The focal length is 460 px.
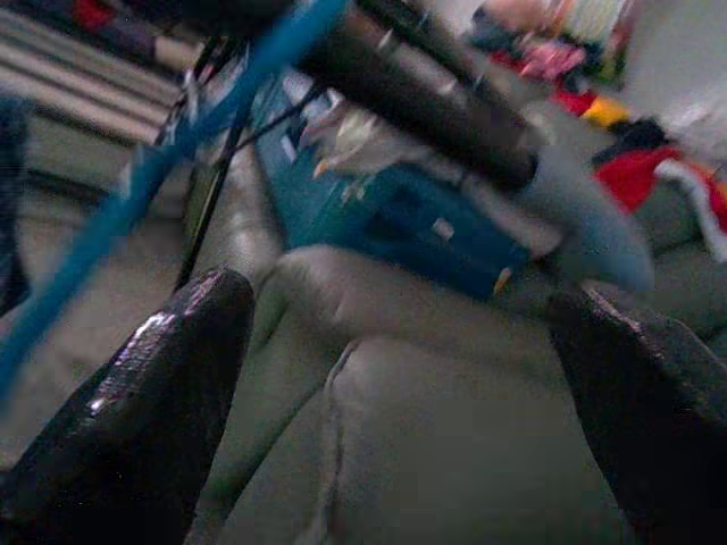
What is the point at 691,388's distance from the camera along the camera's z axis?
2.44 inches

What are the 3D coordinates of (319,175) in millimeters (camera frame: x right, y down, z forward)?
(-73, -148, 731)

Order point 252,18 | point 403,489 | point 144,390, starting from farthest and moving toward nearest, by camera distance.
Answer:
point 403,489, point 252,18, point 144,390

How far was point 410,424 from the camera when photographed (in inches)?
17.62

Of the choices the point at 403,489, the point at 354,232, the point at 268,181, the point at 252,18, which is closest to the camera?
the point at 252,18

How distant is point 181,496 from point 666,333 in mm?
80

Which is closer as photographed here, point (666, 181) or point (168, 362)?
point (168, 362)

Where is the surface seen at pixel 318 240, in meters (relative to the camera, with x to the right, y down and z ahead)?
(-0.072, -0.042, 0.701)

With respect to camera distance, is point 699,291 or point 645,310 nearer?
point 645,310

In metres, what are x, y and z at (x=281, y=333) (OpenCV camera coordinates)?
(-0.119, 0.093, 0.644)

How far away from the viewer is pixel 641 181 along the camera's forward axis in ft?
2.959

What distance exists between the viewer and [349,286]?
0.581m

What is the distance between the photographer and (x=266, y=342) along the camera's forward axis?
67.0cm

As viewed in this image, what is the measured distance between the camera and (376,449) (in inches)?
16.41

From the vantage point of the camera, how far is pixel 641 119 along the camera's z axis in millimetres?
989

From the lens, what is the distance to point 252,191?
0.873 metres

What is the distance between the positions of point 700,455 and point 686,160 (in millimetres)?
1098

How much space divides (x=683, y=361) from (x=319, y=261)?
21.93 inches

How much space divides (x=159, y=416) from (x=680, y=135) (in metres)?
1.249

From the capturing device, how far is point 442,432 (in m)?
0.463

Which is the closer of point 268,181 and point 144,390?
point 144,390

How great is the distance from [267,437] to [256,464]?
5.9 centimetres
